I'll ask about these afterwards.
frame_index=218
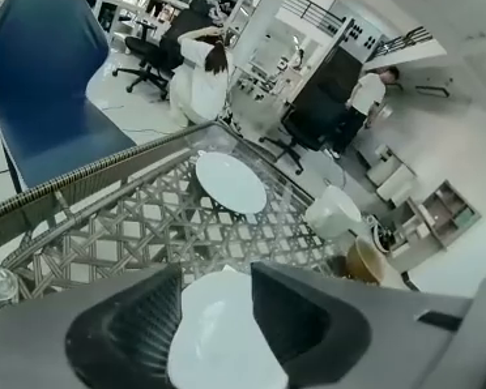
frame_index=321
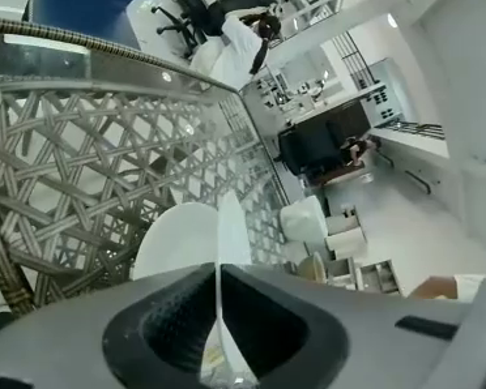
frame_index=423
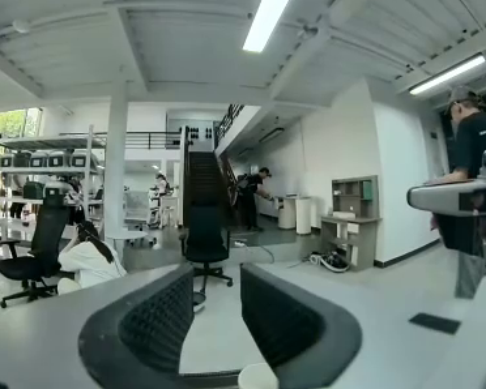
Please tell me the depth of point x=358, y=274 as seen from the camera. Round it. 2.5 m
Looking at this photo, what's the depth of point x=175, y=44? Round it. 1.8 m
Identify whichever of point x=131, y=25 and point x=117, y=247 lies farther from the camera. point x=117, y=247
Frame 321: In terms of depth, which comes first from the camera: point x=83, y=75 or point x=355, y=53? point x=83, y=75
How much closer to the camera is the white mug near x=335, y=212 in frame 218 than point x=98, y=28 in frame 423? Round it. 0.9 m
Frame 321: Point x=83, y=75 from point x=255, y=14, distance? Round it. 1.9 m
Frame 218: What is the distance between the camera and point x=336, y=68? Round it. 5.8 m
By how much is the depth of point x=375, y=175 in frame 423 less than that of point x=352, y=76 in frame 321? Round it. 4.0 m
